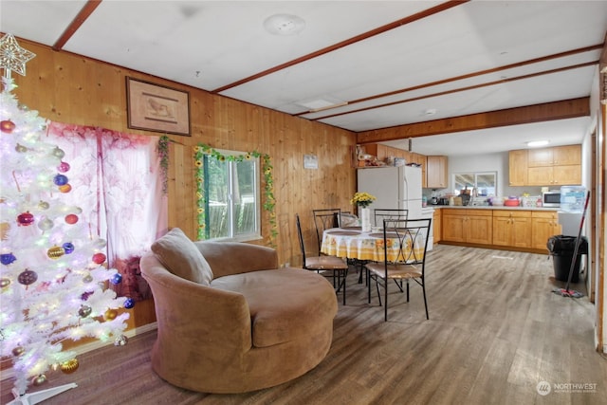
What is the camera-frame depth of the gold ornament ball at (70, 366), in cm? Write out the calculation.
Edges: (60, 369), (79, 362)
True size across the line of sight ≈ 12.2 cm
Apparent size = √((79 − 60)² + (369 − 362)²) = 20 px
Focal length ≈ 310 px
Depth = focal length × true size ÷ apparent size = 310 × 12.2 ÷ 20 = 189.1 cm
